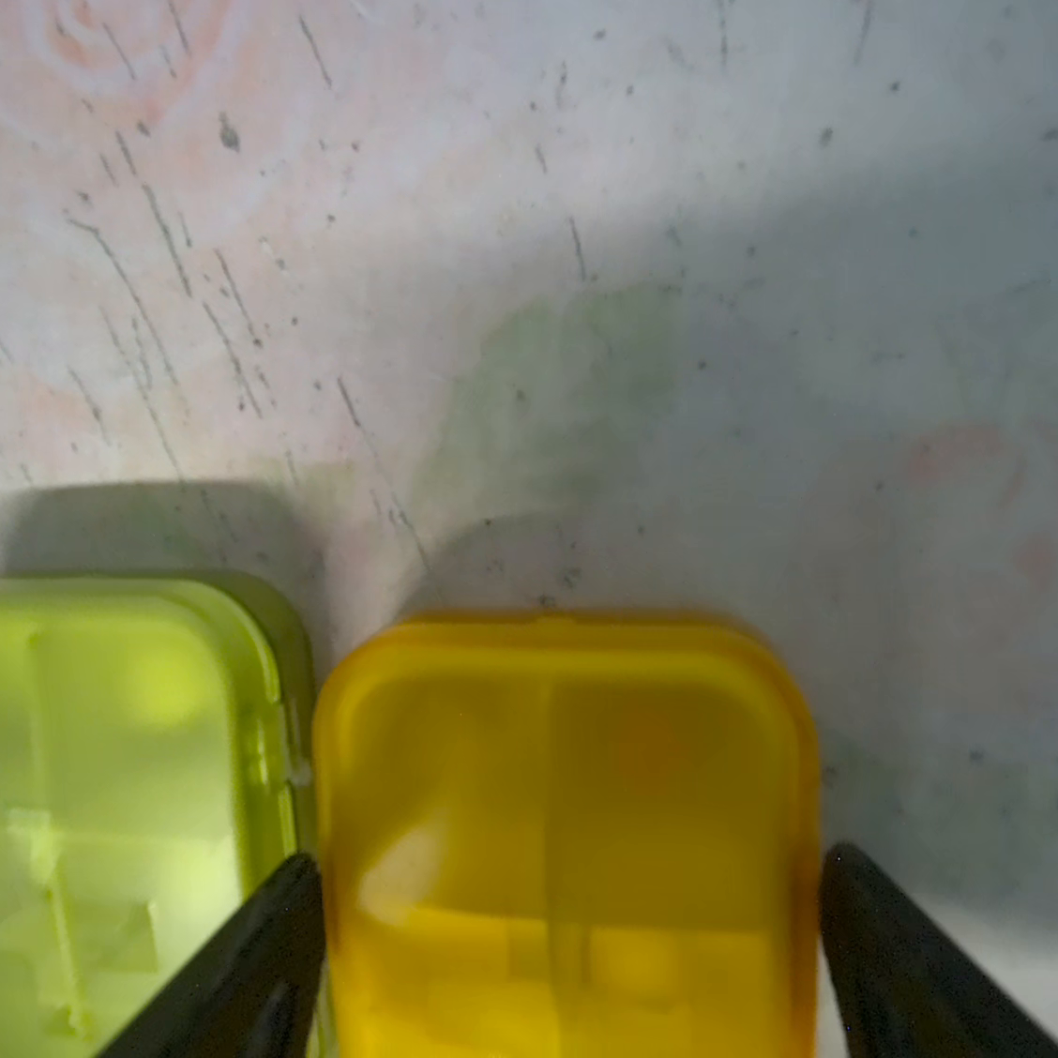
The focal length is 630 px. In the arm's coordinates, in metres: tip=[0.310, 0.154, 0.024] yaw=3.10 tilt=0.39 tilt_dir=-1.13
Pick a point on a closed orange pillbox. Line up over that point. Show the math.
Closed orange pillbox: at (564, 811)
Where the gripper would land: (559, 875)
Gap right in the image ≈ 0.002 m
Gap up in the image ≈ 0.014 m
Image right, in the arm's axes = (cos(yaw), sin(yaw)) = (cos(3.10), sin(3.10)) = (-0.999, 0.042)
Image up, in the arm's axes = (-sin(yaw), cos(yaw)) = (-0.042, -0.999)
Move = gap right × image right + gap up × image up = 0.002 × (-0.999, 0.042) + 0.014 × (-0.042, -0.999) = (-0.003, -0.014) m
New position = tip + move = (0.310, 0.154) + (-0.003, -0.014) = (0.307, 0.140) m
Length of the move = √((-0.003)² + (-0.014)²) = 0.014 m
Lined up before moving (within 0.02 m)? 0.014 < 0.02, so yes
